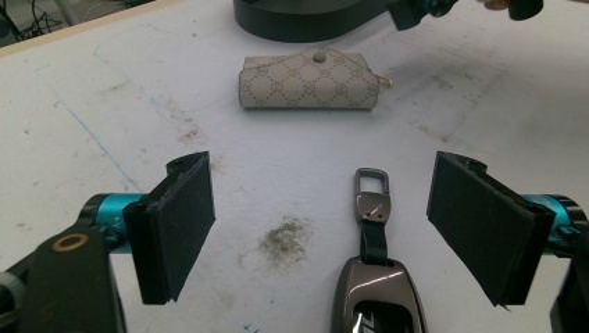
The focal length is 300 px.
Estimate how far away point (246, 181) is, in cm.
19.9
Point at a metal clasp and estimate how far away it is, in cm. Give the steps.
Location: (372, 203)
Edges: (357, 195), (388, 195)
Apparent size = 388 − 357 = 31 px
Physical size ≈ 1.9 cm
Depth = focal length × physical size ÷ apparent size = 300 × 1.9 ÷ 31 = 18.4 cm
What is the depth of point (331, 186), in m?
0.198
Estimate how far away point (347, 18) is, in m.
0.322
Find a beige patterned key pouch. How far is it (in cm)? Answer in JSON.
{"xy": [320, 79], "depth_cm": 23.2}
